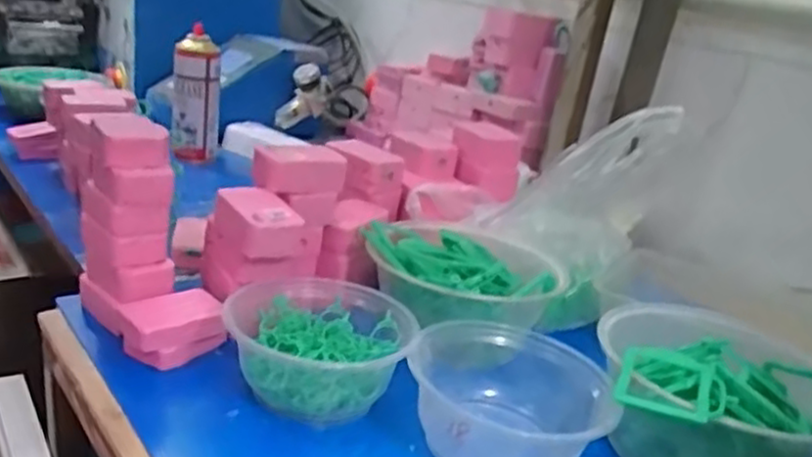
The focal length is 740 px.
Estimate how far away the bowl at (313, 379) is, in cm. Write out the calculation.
Edges: (226, 329), (420, 329)
Real span ≈ 14.1 cm
Apparent span = 420 − 226 = 194 px
Depth = focal length × real span ÷ apparent span = 740 × 14.1 ÷ 194 = 53.8 cm
